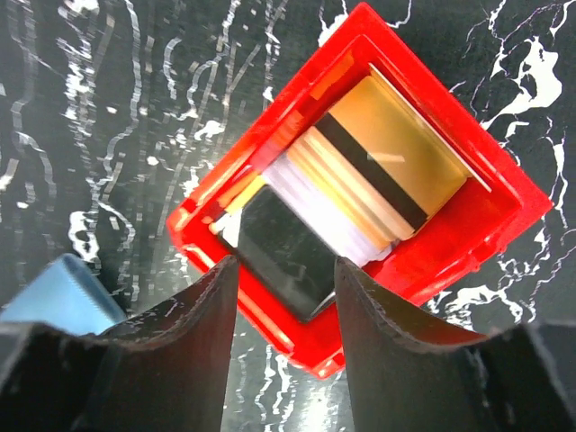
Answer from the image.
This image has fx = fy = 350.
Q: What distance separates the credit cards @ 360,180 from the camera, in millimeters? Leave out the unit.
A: 208
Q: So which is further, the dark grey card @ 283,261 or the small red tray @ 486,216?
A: dark grey card
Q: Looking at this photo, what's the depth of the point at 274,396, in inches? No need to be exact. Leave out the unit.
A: 12
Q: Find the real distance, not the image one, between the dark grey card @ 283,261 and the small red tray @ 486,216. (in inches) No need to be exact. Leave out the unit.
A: 5
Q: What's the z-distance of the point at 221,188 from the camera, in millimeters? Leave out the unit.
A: 189
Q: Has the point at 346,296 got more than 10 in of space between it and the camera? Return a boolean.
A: false
